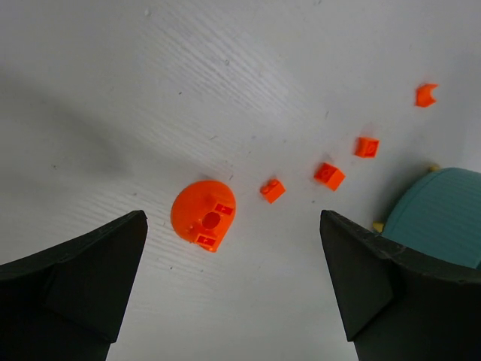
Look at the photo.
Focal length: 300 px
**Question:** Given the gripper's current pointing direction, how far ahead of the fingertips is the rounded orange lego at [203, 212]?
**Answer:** About 2.5 centimetres

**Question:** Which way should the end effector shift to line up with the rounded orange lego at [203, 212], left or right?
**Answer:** Left

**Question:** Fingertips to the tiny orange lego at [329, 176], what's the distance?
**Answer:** About 11.3 centimetres

